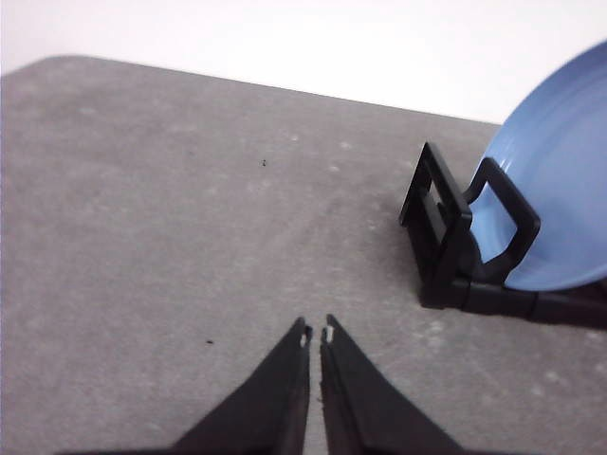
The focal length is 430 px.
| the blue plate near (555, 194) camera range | 344 millimetres |
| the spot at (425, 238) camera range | 343 millimetres |
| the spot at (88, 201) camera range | 349 millimetres |
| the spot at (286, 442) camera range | 78 millimetres |
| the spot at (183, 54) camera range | 678 millimetres |
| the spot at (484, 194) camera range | 379 millimetres |
